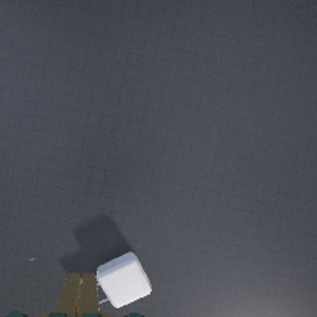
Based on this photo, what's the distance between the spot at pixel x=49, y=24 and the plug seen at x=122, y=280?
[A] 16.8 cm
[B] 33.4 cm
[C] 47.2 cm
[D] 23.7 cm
A

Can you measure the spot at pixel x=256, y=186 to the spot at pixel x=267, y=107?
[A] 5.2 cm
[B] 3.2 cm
A

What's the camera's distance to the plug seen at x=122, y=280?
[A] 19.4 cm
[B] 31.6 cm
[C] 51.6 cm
A

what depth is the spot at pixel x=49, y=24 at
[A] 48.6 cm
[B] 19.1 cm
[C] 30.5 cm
B

